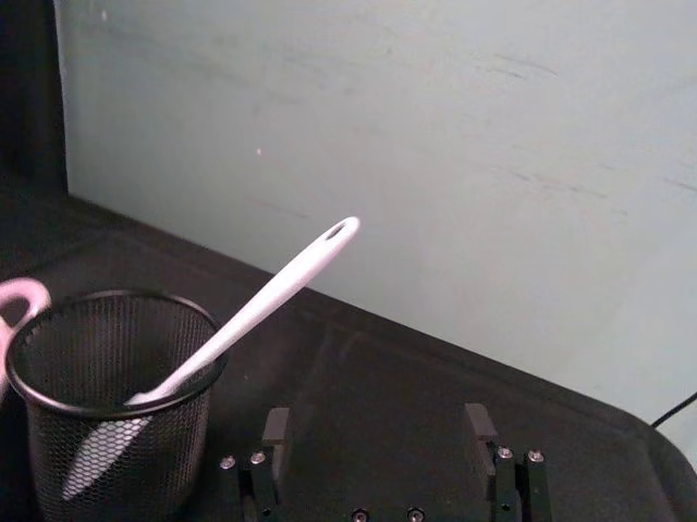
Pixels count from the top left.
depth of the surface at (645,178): 602 millimetres
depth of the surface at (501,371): 425 millimetres
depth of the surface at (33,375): 183 millimetres
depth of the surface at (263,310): 190 millimetres
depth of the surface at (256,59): 687 millimetres
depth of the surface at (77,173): 871 millimetres
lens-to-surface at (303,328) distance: 406 millimetres
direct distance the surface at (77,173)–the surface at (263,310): 878 millimetres
